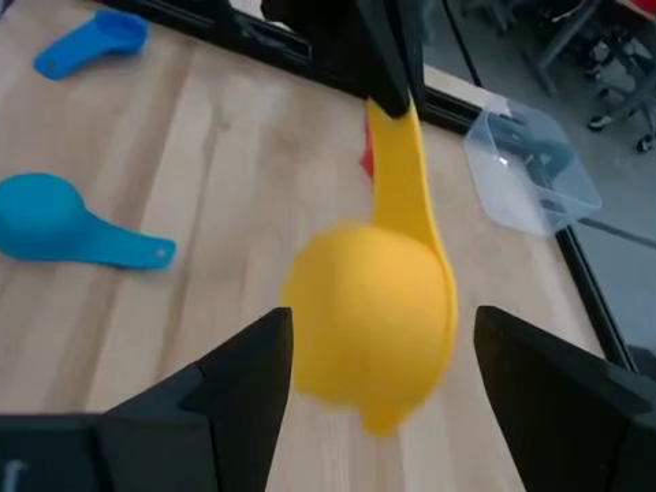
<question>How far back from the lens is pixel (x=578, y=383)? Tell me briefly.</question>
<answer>Maybe 0.066 meters.</answer>
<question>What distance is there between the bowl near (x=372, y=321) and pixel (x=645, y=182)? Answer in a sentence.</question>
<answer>I get 3.518 meters.</answer>
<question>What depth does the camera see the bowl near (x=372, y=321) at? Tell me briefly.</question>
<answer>Estimated at 0.142 meters.</answer>
